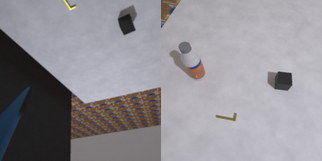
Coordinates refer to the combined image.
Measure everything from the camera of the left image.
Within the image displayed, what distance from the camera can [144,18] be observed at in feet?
1.796

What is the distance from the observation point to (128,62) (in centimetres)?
77.4

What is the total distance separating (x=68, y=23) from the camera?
1.865 ft

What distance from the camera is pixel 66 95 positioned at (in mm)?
1202

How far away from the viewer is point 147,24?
568 millimetres

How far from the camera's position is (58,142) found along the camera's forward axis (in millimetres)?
977

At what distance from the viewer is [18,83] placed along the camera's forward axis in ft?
2.581

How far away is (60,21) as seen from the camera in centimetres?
56.1
